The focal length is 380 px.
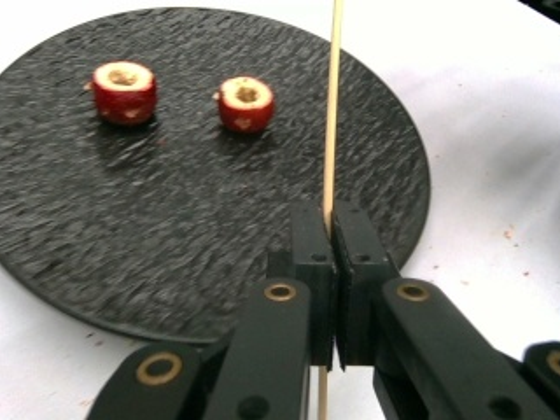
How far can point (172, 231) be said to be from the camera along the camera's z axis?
0.16 metres

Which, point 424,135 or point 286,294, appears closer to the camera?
point 286,294

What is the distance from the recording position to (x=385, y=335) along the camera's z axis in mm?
71

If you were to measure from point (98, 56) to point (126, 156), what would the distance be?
0.07 meters

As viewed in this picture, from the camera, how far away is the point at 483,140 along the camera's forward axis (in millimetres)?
247

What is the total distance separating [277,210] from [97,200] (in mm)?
76

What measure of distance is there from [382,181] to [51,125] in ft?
0.51

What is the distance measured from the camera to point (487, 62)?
0.31m

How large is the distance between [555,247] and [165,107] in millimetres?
223

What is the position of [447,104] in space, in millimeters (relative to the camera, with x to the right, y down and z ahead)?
(117, -74, 264)

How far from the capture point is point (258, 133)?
202 millimetres

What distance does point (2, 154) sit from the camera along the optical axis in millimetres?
154

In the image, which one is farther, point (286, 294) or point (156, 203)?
point (156, 203)

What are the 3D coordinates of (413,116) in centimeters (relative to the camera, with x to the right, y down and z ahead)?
(8.8, -6.2, 24.9)

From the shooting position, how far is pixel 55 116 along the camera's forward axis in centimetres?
17.7

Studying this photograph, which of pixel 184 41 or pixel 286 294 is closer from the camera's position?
pixel 286 294

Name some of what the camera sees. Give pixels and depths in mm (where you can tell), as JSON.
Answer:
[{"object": "wooden skewer", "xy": [333, 105]}, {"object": "black plate", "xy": [46, 228], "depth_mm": 141}]

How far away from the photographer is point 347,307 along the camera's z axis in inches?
3.05
